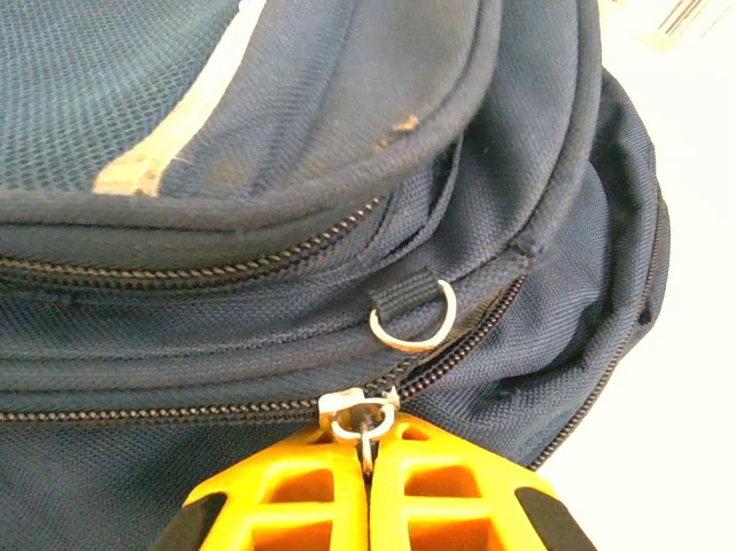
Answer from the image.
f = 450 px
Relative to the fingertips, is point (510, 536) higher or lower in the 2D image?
lower
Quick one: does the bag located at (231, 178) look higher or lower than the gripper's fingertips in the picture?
higher
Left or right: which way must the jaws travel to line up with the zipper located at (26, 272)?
left
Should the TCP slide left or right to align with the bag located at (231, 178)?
left
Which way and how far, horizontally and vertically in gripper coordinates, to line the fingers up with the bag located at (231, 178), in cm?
2.4 to the left and 5.3 up
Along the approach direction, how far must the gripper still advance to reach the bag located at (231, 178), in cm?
0.7
